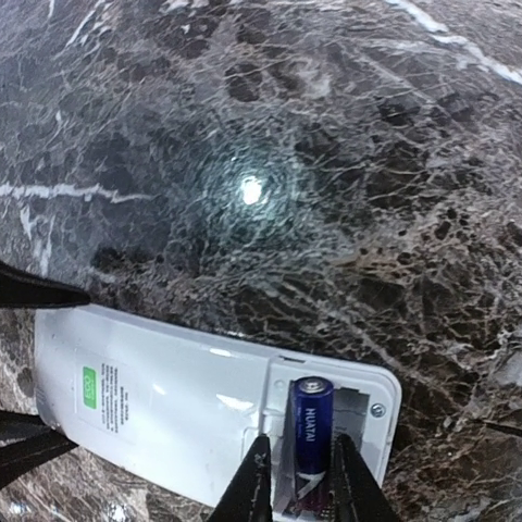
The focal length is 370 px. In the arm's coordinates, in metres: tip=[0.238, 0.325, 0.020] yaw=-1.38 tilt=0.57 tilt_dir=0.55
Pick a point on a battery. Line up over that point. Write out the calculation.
Battery: pixel (310, 435)
Going straight down, the gripper lands at: (303, 451)
Gap right in the picture ≈ 0.005 m
Gap up in the picture ≈ 0.008 m
Picture right, in the arm's axes = (cos(yaw), sin(yaw)) = (cos(-1.38), sin(-1.38)) = (0.190, -0.982)
Picture up, in the arm's axes = (-sin(yaw), cos(yaw)) = (0.982, 0.190)
Move = gap right × picture right + gap up × picture up = 0.005 × (0.190, -0.982) + 0.008 × (0.982, 0.190) = (0.009, -0.003) m
New position = tip + move = (0.238, 0.325) + (0.009, -0.003) = (0.247, 0.322) m
Length of the move = √(0.009² + (-0.003)²) = 0.009 m
Lined up to begin with (within 0.02 m)? 0.009 < 0.02, so yes
